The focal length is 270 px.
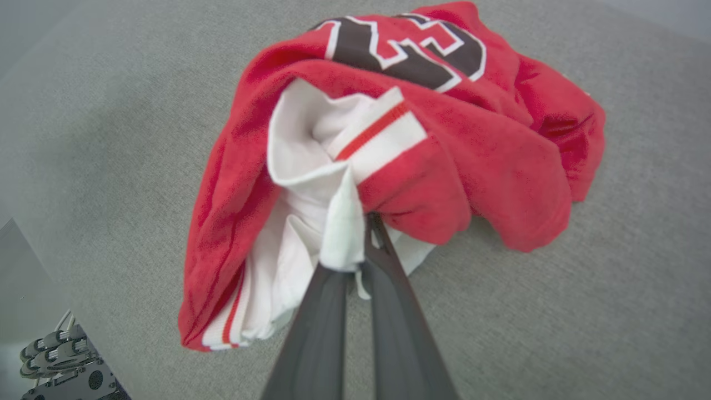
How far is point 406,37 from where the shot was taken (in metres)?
0.12

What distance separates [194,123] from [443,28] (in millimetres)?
198

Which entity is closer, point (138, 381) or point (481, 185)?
point (481, 185)

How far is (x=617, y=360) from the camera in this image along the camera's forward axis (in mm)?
128

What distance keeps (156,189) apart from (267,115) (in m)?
0.17

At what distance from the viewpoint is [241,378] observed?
15.8 cm

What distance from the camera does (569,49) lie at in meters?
0.21

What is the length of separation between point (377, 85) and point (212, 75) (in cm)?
20.8

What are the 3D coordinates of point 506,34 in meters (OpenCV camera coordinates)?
(0.125, -0.134, 0.219)

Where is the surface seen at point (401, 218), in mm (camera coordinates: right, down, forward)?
(18, 8, 102)

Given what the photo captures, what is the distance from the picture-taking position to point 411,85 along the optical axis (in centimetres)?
9.9

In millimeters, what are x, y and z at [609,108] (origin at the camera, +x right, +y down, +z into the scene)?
(178, -61, 181)

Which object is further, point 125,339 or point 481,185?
point 125,339

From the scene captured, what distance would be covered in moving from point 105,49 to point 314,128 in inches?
13.71

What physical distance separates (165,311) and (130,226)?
0.247ft

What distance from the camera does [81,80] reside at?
0.27 m

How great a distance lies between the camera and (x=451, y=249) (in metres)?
0.16

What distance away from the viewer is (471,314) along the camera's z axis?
0.14m

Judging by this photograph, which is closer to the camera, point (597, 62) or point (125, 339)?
point (125, 339)

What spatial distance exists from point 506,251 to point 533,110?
0.257ft

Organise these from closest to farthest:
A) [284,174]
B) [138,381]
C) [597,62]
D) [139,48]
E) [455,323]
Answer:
[284,174] < [455,323] < [138,381] < [597,62] < [139,48]

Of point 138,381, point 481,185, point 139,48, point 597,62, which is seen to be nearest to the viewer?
point 481,185

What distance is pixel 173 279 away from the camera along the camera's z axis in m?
0.18
